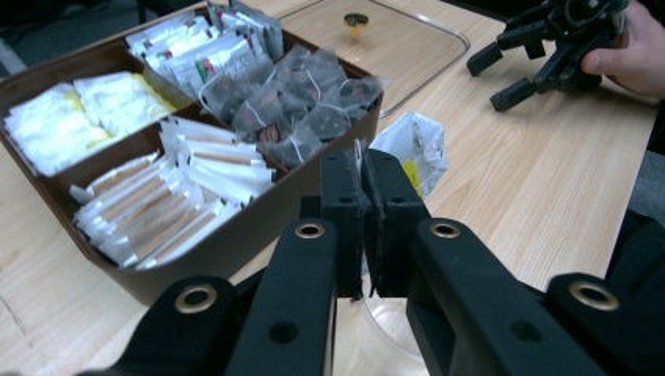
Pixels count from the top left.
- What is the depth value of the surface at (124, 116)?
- ~300 mm
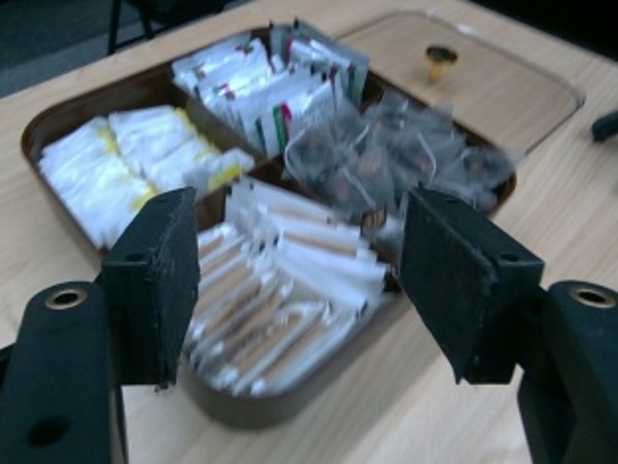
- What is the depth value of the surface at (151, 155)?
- ~302 mm
